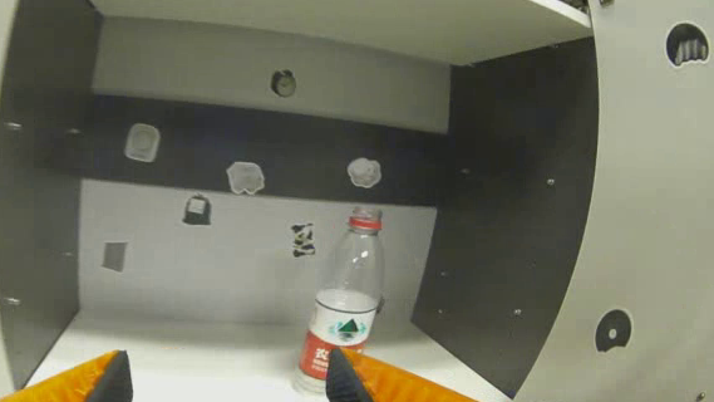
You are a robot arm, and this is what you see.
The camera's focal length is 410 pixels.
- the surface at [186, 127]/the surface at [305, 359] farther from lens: The surface at [186, 127].
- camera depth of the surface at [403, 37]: 457 mm.
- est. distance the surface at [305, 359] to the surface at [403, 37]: 424 mm.
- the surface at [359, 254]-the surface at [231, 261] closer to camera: The surface at [359, 254].
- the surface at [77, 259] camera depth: 401 mm.
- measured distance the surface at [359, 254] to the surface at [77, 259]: 345 mm.
